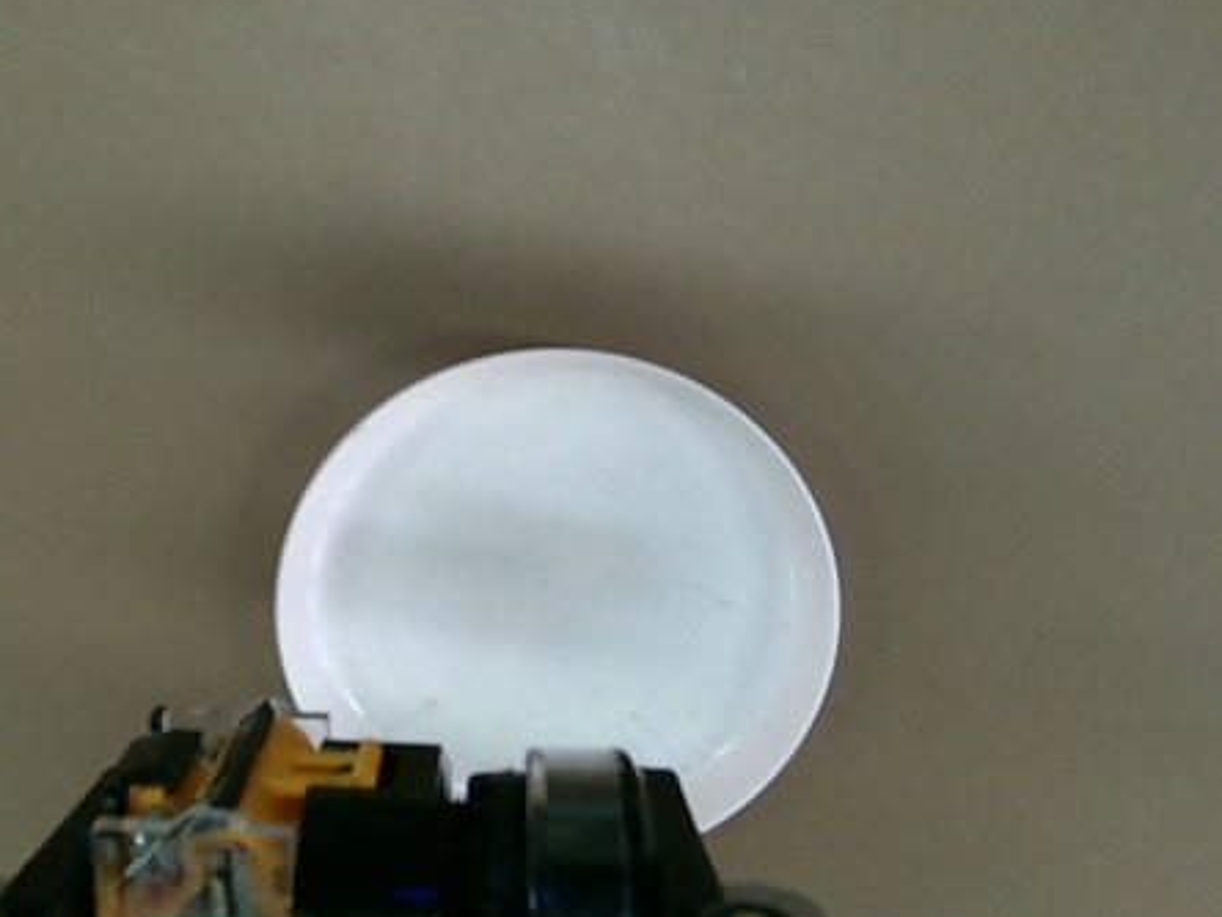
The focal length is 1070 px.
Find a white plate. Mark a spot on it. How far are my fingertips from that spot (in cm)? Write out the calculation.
Where the fingertips would meet: pixel (396, 816), depth ≈ 16.4 cm
White plate: pixel (554, 549), depth ≈ 36.0 cm
Ahead = object depth - fingertip depth = 36.0 - 16.4 = 19.6 cm
Right of the fingertips ≈ 4.1 cm
Down from the fingertips ≈ -1.9 cm
Straight-line distance = sqrt(ahead^2 + right^2 + down^2) = sqrt(19.6^2 + 4.1^2 + (-1.9)^2) = 20.1 cm
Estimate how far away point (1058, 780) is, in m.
0.37
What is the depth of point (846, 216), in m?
0.33
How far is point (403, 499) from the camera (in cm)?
35.8
